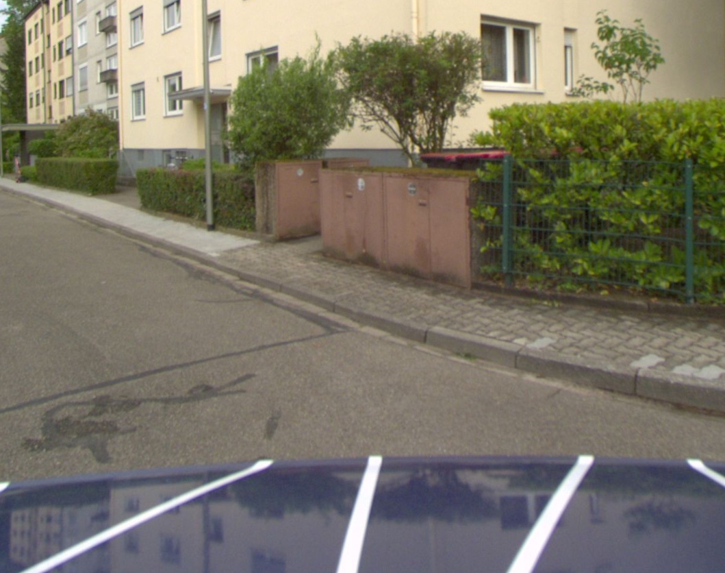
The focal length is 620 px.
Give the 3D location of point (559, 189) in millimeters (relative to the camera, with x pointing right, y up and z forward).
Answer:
(1762, 856, 5478)

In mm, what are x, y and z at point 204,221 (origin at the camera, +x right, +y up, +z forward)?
(-2708, 1128, 10767)

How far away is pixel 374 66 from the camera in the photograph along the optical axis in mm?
6669

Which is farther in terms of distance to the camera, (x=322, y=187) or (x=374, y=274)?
(x=322, y=187)

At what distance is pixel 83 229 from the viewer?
1282 cm

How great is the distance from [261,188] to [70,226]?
6.27 meters

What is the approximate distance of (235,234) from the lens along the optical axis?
32.2ft

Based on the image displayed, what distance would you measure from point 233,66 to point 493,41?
7.39 m

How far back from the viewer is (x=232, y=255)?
905 cm

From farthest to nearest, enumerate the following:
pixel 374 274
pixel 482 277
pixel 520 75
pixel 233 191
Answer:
pixel 520 75 > pixel 233 191 > pixel 374 274 > pixel 482 277

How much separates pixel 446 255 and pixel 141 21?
20364 mm

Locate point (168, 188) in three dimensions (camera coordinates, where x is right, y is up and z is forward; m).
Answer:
(-3.71, 1.86, 11.86)

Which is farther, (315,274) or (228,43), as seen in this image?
(228,43)

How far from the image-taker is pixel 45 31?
45398 mm

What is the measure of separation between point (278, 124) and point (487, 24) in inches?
176

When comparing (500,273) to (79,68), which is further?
(79,68)

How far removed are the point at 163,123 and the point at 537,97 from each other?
537 inches

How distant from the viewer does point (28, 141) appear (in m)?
29.4

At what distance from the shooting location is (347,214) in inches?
284

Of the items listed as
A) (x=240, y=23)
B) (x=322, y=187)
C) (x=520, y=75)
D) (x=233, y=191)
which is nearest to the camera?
(x=322, y=187)

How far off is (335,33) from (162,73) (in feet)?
34.7

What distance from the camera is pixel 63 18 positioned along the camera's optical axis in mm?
40325

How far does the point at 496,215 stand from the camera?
5740mm
